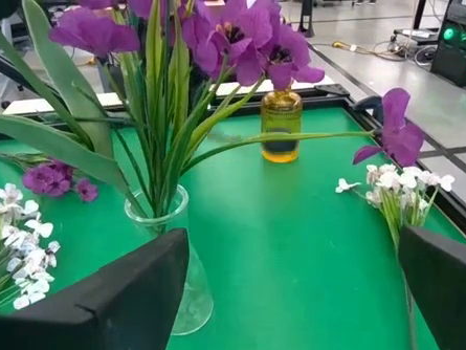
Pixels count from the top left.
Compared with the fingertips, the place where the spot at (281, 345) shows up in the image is lower.
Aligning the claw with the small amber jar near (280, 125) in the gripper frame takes 0.03 metres right and 0.04 metres down.
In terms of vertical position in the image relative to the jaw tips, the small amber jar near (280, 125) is further up.
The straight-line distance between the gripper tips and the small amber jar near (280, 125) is 0.43 metres.
